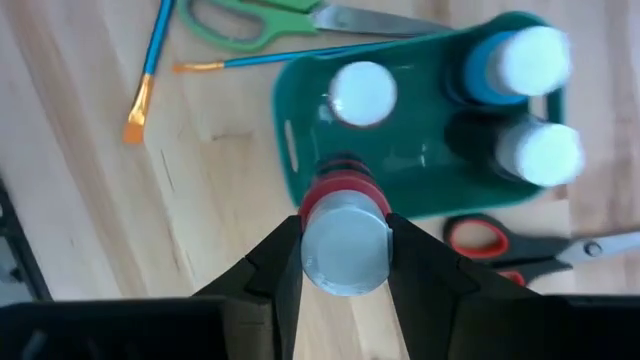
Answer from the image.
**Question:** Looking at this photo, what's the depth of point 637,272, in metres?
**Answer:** It's about 0.243 metres away.

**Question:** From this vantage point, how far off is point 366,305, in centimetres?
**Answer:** Its depth is about 27.1 centimetres.

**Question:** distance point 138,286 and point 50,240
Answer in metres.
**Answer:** About 0.089 metres.

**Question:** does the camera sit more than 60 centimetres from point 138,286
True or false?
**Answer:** False

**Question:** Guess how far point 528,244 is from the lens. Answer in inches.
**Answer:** Maybe 9.4 inches.

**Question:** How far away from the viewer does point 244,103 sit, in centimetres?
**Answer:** Roughly 24.6 centimetres from the viewpoint.

